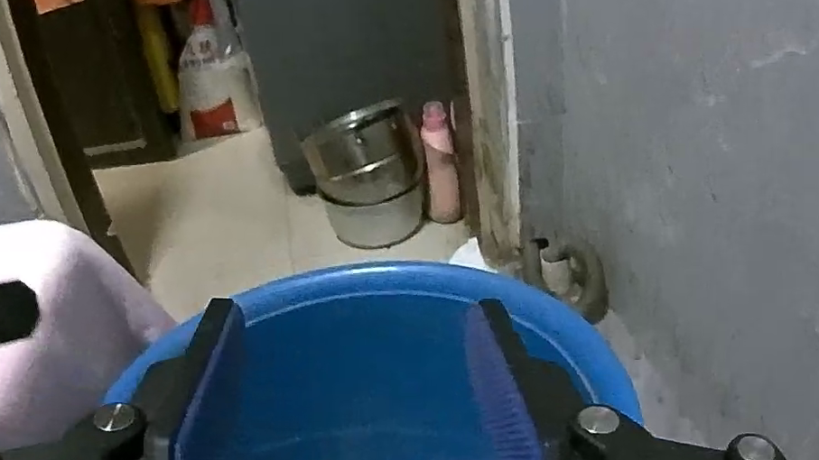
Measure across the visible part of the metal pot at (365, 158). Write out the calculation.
Physical size ~ 20.1 cm
Opposite edges: (315, 178), (418, 135)
Size in pixels = sqrt((418 - 315)**2 + (178 - 135)**2) = 112 px
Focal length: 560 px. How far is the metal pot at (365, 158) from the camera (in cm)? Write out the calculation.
Distance from the camera = focal length * physical size / size in pixels = 560 * 20.1 / 112 = 100.5 cm
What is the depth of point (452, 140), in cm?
99.6
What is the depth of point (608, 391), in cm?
21.4
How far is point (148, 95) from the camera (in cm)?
153.8
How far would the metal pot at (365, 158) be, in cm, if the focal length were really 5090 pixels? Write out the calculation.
Distance from the camera = focal length * physical size / size in pixels = 5090 * 20.1 / 112 = 913.5 cm
